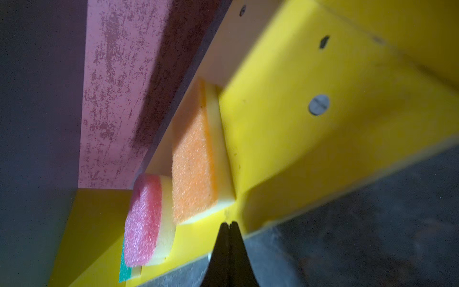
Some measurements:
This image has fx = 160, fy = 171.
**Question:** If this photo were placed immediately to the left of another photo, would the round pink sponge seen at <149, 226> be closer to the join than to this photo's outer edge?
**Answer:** no

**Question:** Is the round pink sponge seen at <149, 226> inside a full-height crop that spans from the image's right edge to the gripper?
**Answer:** no

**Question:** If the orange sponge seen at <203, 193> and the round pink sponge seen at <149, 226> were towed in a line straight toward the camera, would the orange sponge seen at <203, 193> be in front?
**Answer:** yes

